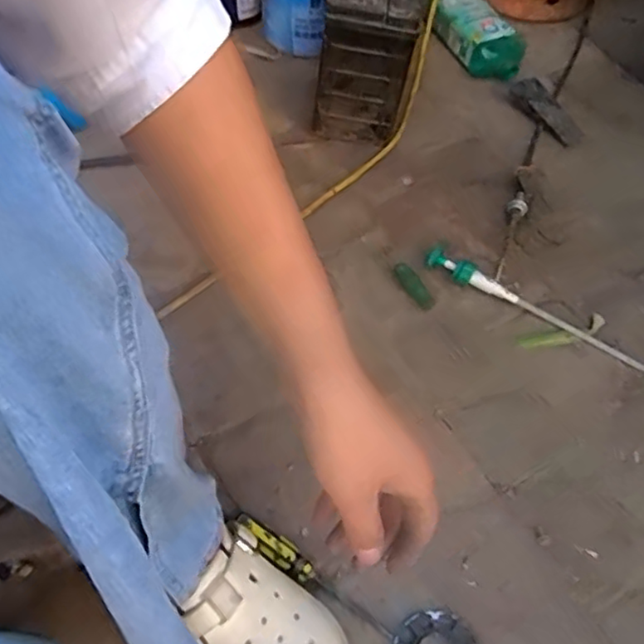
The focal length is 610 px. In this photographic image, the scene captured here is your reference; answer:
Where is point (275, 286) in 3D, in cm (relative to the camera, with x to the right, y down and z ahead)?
(-2.4, -1.9, 32.3)

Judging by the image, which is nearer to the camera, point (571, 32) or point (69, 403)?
point (69, 403)

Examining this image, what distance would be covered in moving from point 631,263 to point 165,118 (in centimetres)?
74.1

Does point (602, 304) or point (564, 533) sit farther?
point (602, 304)

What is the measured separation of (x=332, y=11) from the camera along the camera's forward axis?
802mm

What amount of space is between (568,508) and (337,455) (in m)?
0.397

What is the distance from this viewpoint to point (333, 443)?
32.7cm

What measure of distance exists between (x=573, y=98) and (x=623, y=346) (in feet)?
1.846

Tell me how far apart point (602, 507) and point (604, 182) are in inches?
20.82

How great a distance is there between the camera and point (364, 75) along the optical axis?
85.1 centimetres

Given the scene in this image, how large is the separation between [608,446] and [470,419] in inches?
5.89

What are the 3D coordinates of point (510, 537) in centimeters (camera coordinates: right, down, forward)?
(18.2, 20.8, 60.0)

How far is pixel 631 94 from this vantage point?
3.558 feet

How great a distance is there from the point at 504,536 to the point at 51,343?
0.501 metres

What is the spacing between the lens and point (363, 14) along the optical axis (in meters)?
0.793

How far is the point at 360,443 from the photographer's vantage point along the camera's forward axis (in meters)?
0.325

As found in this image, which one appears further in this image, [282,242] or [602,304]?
[602,304]

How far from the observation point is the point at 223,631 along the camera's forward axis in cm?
47.4

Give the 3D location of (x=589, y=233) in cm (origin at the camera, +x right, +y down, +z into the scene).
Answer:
(38.1, -12.6, 87.4)

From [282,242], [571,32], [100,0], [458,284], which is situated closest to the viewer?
[100,0]

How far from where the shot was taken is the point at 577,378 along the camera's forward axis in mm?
722

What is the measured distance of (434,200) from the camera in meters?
0.870

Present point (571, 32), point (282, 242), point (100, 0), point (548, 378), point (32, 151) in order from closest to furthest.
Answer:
1. point (32, 151)
2. point (100, 0)
3. point (282, 242)
4. point (548, 378)
5. point (571, 32)
